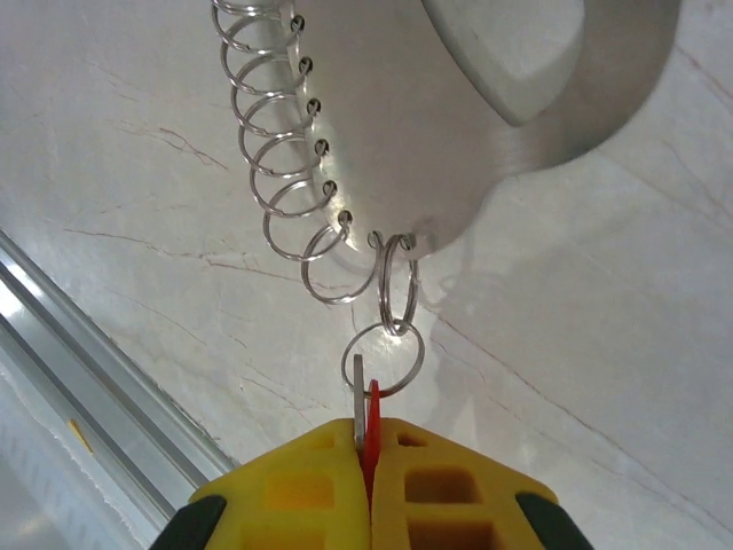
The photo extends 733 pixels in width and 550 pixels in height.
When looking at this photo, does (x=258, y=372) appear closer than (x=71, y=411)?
Yes

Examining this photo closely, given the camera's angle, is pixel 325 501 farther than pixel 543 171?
No

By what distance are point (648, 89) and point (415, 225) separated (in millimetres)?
52

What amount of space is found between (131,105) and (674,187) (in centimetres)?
15.6

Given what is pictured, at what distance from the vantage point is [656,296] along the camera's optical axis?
3.40 inches

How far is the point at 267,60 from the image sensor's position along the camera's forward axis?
119 millimetres

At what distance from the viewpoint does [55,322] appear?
0.204 metres

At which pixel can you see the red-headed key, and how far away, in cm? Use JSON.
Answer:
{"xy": [372, 422], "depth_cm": 8.3}

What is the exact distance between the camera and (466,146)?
0.324 feet

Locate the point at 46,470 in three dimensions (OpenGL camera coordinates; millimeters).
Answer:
(-169, -104, -239)

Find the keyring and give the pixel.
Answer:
[381, 327]

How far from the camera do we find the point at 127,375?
18.3 centimetres

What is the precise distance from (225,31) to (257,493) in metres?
0.119

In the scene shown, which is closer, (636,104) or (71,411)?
(636,104)

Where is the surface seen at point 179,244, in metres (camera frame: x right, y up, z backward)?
(-0.061, 0.011, -0.151)

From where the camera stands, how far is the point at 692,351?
0.280ft

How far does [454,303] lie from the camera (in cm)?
10.7

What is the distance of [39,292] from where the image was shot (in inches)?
8.12

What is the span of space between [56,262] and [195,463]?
10.6cm
